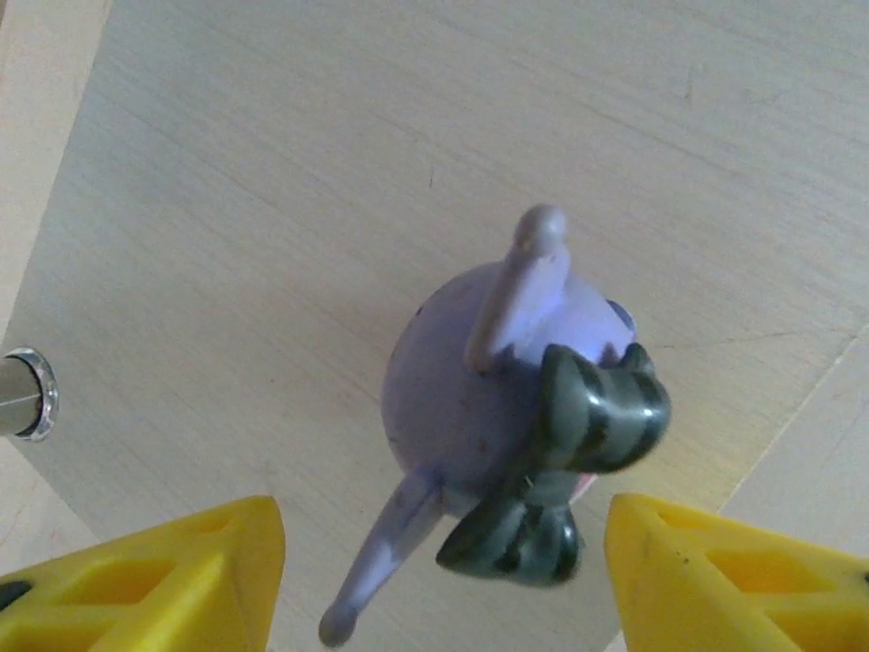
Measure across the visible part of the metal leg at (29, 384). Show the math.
True size ≈ 3.0 cm
Edges: (29, 349), (29, 440)
Size in pixels = 440 − 349 = 91 px
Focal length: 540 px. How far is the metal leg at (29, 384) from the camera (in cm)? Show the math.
Depth = focal length × true size ÷ size in pixels = 540 × 3.0 ÷ 91 = 17.8 cm
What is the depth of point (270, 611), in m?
0.090
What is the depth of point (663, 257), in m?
0.100
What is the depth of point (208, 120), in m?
0.141
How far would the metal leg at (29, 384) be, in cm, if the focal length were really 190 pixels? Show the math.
Depth = focal length × true size ÷ size in pixels = 190 × 3.0 ÷ 91 = 6.3 cm
